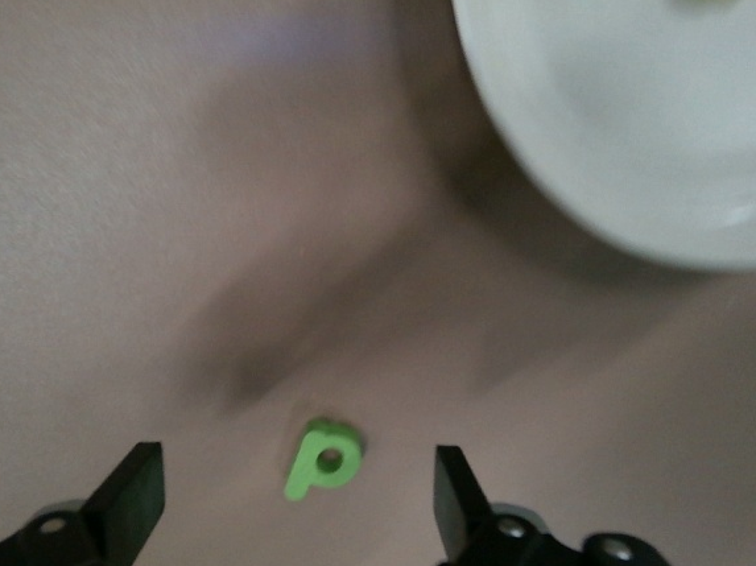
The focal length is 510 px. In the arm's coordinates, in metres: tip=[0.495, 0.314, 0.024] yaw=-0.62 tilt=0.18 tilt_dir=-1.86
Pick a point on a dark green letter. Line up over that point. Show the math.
Dark green letter: pixel (326, 455)
Going straight down, the gripper lands at: (302, 410)
Offset right in the picture ≈ 0.009 m
Offset up in the picture ≈ -0.021 m
Picture right, in the arm's axes = (cos(yaw), sin(yaw)) = (cos(-0.62), sin(-0.62)) = (0.814, -0.581)
Picture up, in the arm's axes = (-sin(yaw), cos(yaw)) = (0.581, 0.814)
Move = offset right × picture right + offset up × picture up = 0.009 × (0.814, -0.581) + (-0.021) × (0.581, 0.814) = (-0.005, -0.022) m
Goal = tip + move = (0.495, 0.314) + (-0.005, -0.022) = (0.490, 0.292) m
Length of the move = √((-0.005)² + (-0.022)²) = 0.023 m
Lined up before the move (within 0.02 m)? 0.023 ≥ 0.02, so no
